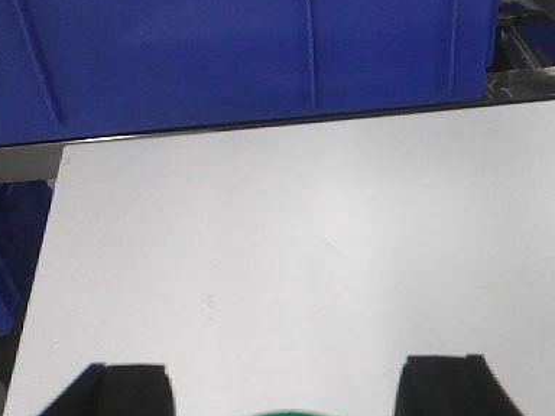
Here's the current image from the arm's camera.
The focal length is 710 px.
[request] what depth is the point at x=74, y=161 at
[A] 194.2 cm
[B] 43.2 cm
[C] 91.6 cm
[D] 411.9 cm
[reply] B
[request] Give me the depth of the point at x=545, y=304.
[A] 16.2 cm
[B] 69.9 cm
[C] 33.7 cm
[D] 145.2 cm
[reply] C
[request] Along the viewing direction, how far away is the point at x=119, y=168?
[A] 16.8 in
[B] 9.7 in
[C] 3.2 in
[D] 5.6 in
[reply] A
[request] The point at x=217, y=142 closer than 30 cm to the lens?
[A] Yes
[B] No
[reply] B
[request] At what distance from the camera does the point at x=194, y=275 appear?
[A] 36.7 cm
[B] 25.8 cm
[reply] A
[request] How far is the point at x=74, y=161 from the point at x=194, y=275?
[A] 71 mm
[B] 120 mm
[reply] B
